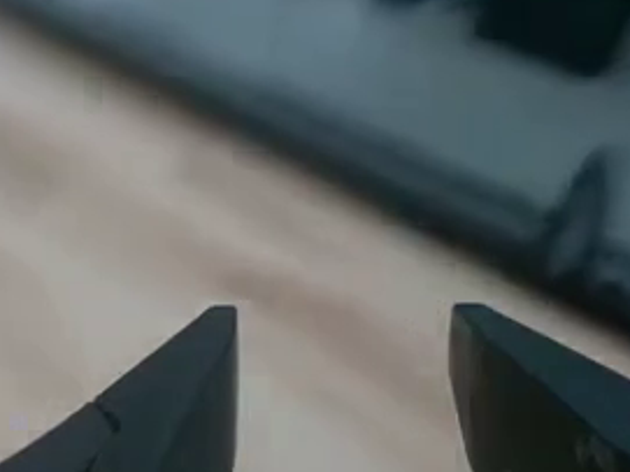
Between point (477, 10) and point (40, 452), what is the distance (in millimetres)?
2834

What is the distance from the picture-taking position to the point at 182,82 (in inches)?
16.61

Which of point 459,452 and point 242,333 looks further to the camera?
point 242,333

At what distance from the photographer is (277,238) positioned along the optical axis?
13.95 inches

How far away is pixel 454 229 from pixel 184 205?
0.428 ft

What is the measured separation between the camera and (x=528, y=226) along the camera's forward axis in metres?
0.38

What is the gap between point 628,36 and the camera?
265.2 cm

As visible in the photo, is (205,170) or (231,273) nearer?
(231,273)

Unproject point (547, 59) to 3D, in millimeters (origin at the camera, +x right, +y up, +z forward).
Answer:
(808, 620, 2654)

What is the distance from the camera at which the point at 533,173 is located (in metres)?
2.09

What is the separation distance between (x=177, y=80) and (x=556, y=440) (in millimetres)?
377

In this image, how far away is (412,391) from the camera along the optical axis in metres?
0.30

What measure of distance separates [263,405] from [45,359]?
0.08m

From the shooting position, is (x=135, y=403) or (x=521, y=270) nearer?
(x=135, y=403)

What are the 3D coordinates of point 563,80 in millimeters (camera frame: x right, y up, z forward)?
(845, 535, 2600)

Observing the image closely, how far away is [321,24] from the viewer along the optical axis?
8.506 feet

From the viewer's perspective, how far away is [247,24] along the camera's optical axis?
98.02 inches

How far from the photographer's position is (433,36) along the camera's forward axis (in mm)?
2689

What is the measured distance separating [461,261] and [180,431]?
308 millimetres

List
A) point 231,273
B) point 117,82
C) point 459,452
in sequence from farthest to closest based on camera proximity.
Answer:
point 117,82, point 231,273, point 459,452

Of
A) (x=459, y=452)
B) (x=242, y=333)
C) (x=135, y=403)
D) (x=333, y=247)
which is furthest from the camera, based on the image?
(x=333, y=247)

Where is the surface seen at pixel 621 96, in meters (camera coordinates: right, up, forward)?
(1.032, 0.474, 2.582)

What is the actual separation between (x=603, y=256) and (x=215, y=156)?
0.19 metres
